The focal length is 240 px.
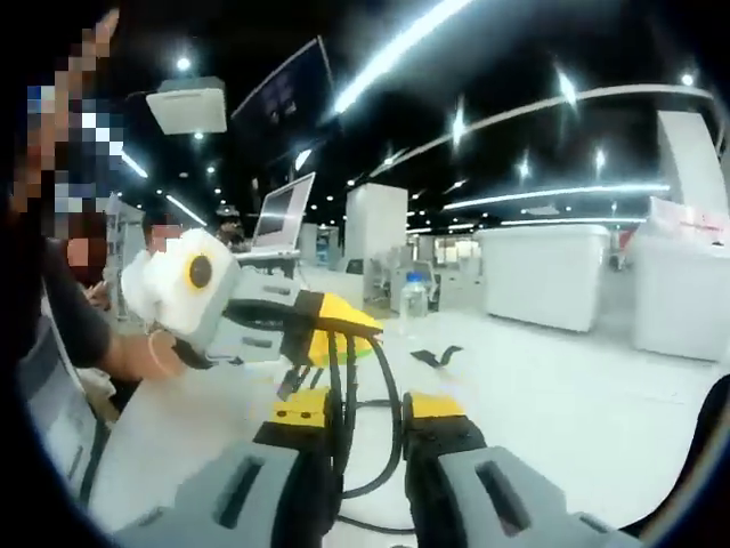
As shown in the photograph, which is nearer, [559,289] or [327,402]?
[327,402]

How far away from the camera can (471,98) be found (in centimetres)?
215.4

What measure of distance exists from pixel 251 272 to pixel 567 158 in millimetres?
4492

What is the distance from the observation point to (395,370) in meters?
0.35

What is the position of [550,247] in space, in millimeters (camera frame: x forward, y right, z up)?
(503, 447, 72)

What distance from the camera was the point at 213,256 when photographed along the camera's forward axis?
0.494 feet

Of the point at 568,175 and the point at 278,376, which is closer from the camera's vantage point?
the point at 278,376

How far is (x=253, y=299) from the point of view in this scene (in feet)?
0.58

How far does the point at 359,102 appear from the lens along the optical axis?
2525 millimetres

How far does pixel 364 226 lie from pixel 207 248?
16.079 ft

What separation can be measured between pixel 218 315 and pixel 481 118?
3345 mm

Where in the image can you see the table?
[570, 388]

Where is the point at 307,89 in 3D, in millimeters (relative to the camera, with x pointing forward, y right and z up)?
(544, -206, 553)

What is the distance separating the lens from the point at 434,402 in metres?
0.09

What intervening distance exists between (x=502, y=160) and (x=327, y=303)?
14.597 feet

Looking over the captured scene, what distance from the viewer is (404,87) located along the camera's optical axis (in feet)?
7.16

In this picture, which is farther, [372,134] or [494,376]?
[372,134]

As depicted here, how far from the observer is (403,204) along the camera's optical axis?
5315 millimetres
